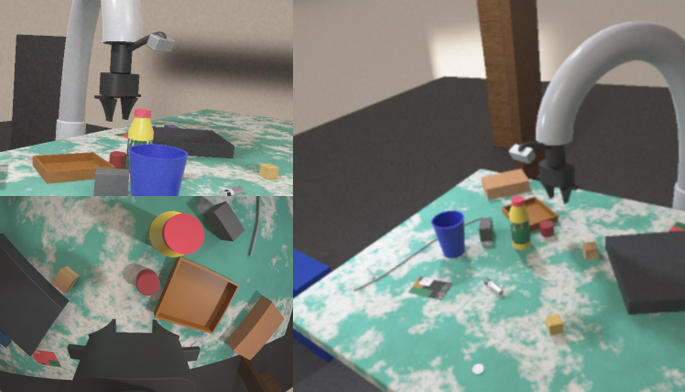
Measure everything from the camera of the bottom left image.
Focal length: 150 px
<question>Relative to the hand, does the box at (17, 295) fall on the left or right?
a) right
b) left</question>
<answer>b</answer>
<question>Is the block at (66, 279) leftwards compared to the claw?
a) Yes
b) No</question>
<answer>a</answer>
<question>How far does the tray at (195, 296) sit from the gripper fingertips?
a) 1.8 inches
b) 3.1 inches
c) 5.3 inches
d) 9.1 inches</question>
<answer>c</answer>
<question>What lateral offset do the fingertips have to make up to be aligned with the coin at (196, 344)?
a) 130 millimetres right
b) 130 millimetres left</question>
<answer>a</answer>
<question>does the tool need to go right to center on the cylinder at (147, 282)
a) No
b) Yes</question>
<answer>b</answer>
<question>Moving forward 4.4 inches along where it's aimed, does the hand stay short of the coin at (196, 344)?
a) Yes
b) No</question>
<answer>b</answer>
